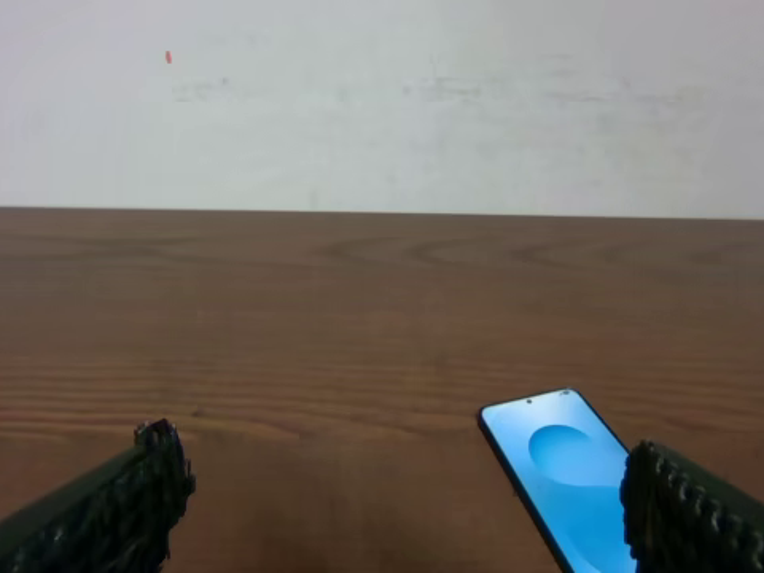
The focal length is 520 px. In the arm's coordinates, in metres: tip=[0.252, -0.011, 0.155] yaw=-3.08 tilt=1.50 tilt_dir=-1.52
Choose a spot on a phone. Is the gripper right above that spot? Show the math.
Phone: at (562, 454)
Spot straight below the gripper: below the picture
Offset right in the picture ≈ 0.102 m
Offset up in the picture ≈ 0.149 m
Picture right, in the arm's axes = (cos(yaw), sin(yaw)) = (cos(-3.08), sin(-3.08)) = (-0.998, -0.062)
Picture up, in the arm's axes = (-sin(yaw), cos(yaw)) = (0.062, -0.998)
Move = offset right × picture right + offset up × picture up = 0.102 × (-0.998, -0.062) + 0.149 × (0.062, -0.998) = (-0.093, -0.155) m
Target = tip + move = (0.252, -0.011) + (-0.093, -0.155) = (0.159, -0.166) m
Length of the move = √((-0.093)² + (-0.155)²) = 0.181 m
Lined up (within 0.02 m)? 0.181 ≥ 0.02, so no
